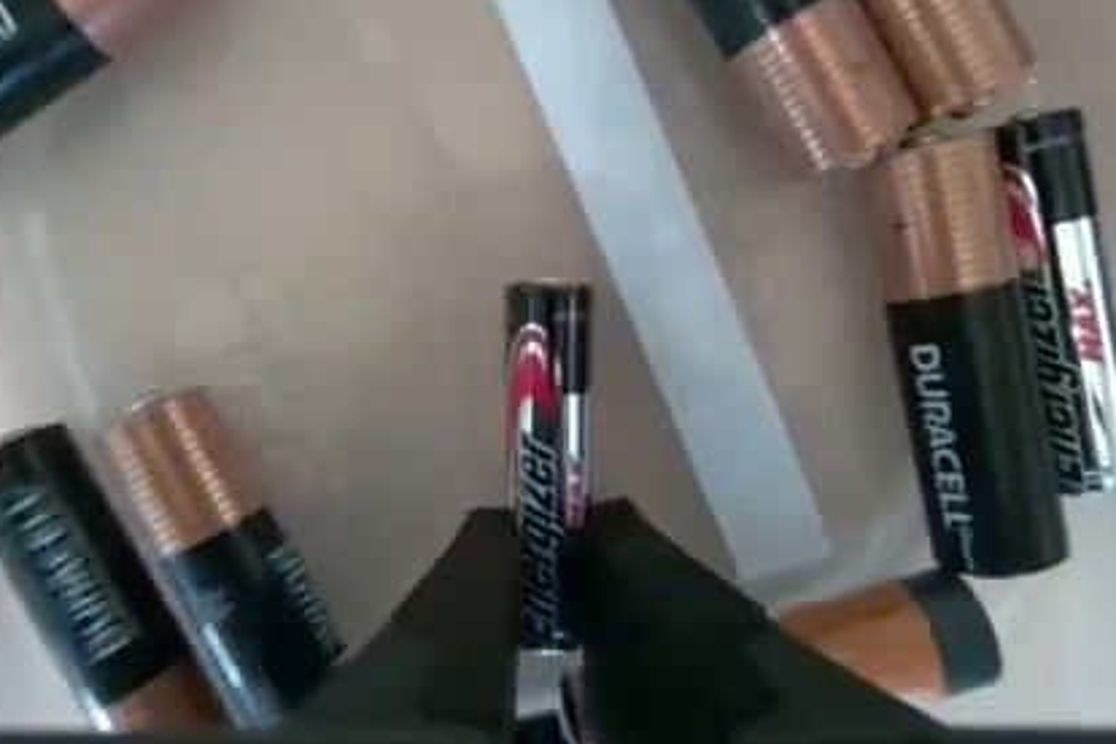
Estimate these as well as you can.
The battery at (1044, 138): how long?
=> 4 centimetres
